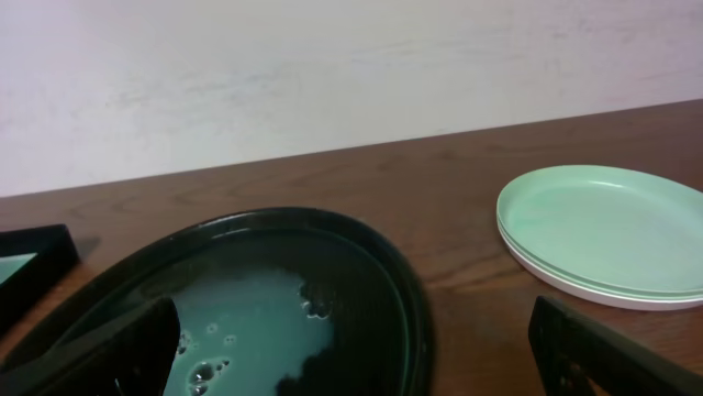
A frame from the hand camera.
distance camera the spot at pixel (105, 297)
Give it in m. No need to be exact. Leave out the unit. 0.38
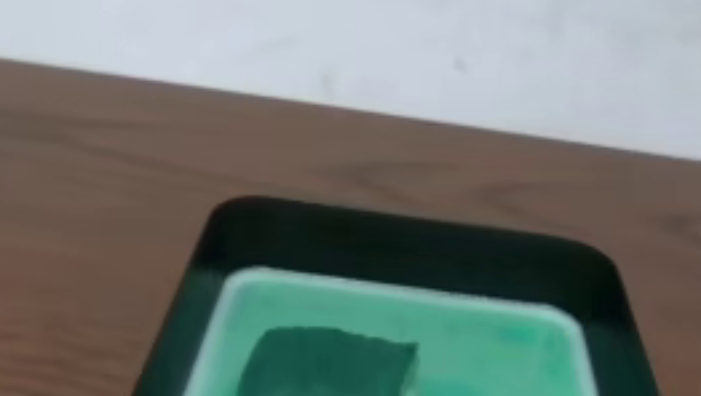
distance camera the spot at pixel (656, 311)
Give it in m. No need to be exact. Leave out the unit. 0.44
